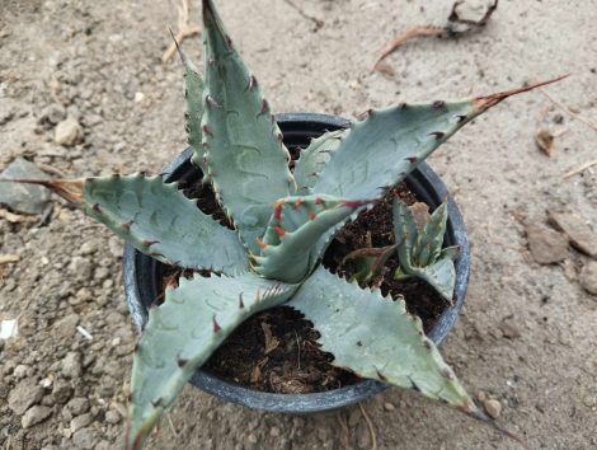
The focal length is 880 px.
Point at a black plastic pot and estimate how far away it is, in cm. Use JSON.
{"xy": [299, 403], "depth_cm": 38.6}
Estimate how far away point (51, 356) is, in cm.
49.4
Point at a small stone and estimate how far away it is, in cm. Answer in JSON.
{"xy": [546, 244], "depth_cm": 53.2}
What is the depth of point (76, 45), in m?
0.627
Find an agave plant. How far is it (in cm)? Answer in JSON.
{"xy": [413, 252], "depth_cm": 41.2}
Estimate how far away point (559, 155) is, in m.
0.572
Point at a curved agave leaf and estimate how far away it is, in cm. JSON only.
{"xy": [396, 145], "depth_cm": 36.3}
